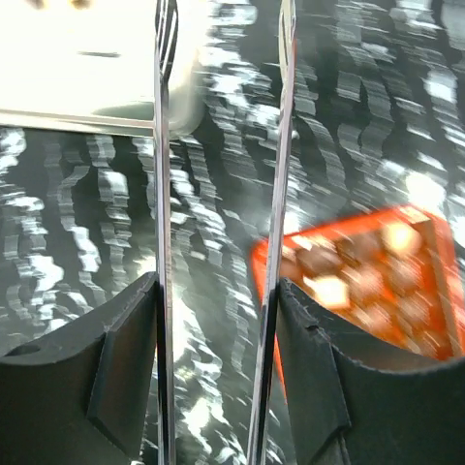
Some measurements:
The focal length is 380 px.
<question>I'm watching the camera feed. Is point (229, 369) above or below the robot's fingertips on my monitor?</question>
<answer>Below.</answer>
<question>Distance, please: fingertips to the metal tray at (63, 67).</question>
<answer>0.378 m.</answer>
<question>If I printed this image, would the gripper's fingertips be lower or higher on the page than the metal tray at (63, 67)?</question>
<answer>Lower.</answer>
